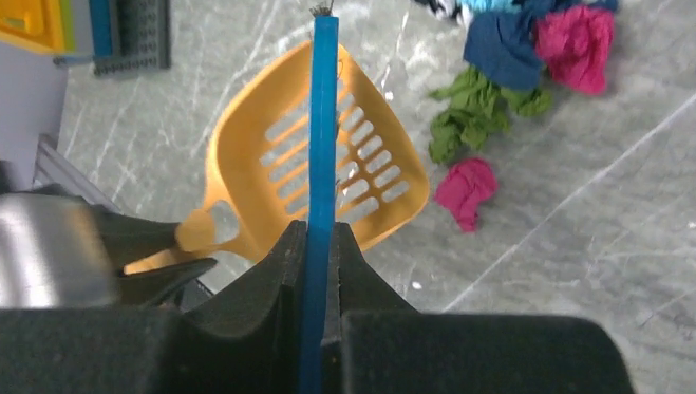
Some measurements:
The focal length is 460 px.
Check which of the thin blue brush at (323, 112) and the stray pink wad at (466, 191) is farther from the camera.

the stray pink wad

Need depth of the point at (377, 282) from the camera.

93 mm

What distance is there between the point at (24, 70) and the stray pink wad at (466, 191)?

656 mm

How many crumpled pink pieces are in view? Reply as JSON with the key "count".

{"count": 2}

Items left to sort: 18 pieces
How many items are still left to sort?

18 pieces

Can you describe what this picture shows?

A dark gripper holds a long blue stick with a dark tip over a grey marbled surface, with a slotted yellow-orange scoop held by something dark on the left and crumpled coloured cloth-like pieces on the right.

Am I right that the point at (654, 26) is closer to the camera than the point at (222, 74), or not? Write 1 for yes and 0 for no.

1

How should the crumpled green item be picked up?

Pinch it gently from above and lift it straight up.

